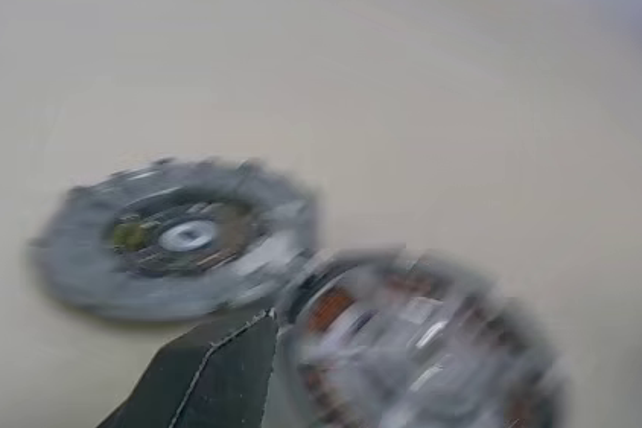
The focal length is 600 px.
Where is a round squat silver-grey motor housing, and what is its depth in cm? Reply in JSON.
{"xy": [171, 241], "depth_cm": 20.6}
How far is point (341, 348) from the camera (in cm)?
18.9
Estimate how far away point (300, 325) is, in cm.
19.0
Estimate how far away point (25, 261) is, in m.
0.19
